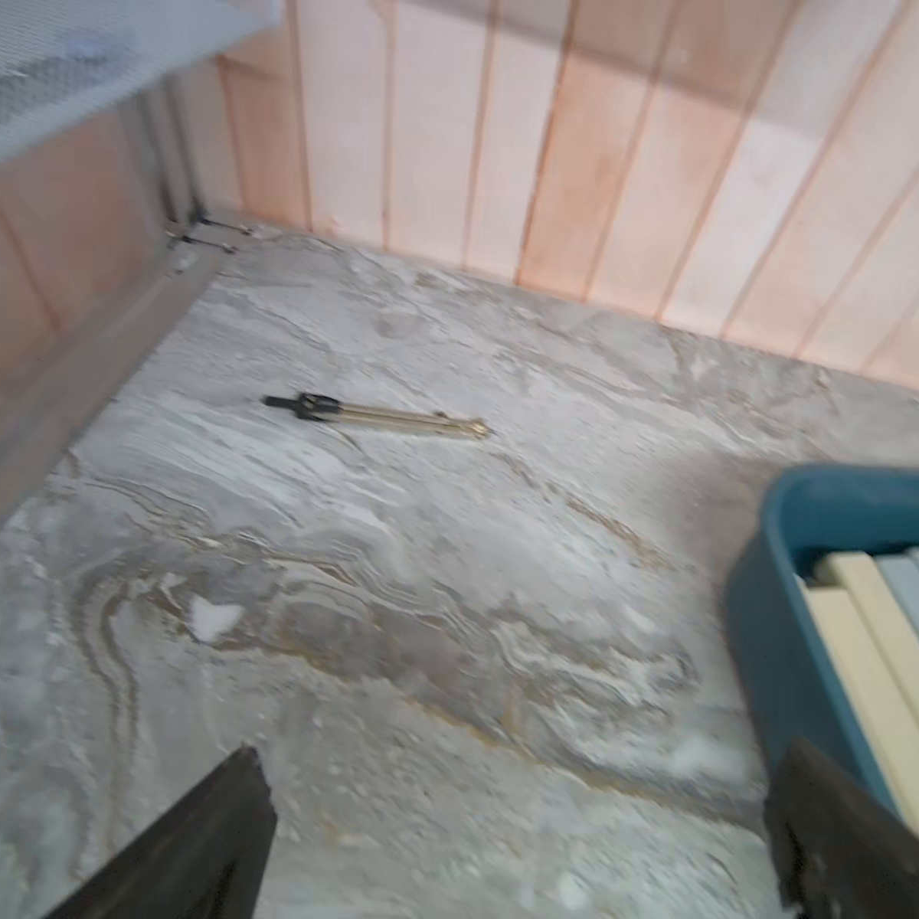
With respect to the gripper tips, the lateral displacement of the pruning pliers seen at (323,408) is 11.6cm to the left.
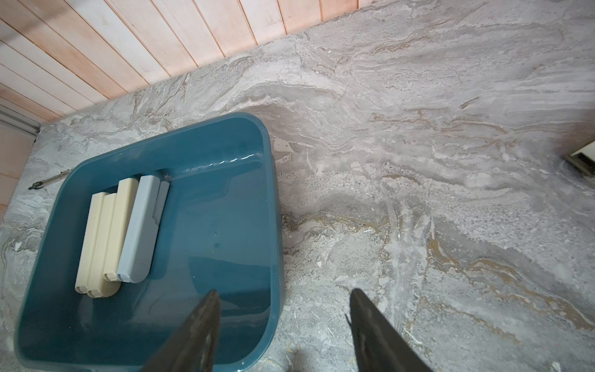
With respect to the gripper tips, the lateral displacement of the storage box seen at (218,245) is 9.5cm to the left.
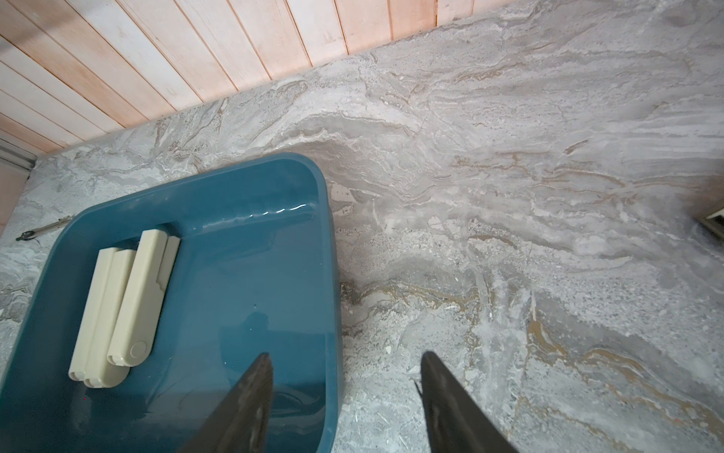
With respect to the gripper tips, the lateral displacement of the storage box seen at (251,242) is 11.9cm to the left.
